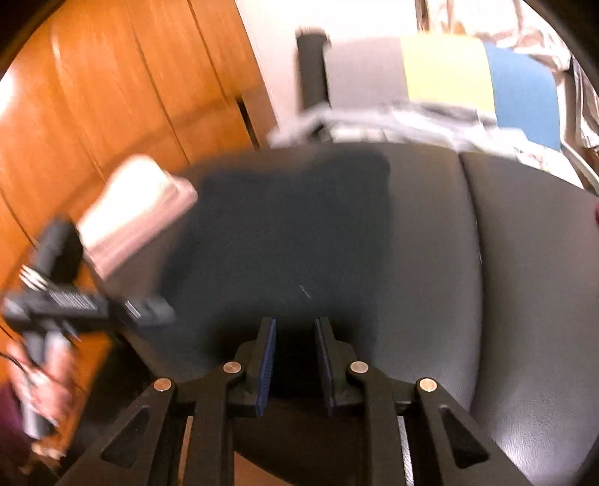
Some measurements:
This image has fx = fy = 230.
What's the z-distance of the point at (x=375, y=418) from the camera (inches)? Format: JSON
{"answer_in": 2.0}

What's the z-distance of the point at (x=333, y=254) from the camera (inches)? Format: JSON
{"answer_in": 8.9}

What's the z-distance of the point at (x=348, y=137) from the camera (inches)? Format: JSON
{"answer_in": 27.3}

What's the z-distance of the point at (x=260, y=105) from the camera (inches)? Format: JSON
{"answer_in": 47.5}

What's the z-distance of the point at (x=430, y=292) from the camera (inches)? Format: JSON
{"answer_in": 6.7}

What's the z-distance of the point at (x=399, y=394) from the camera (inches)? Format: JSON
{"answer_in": 2.6}

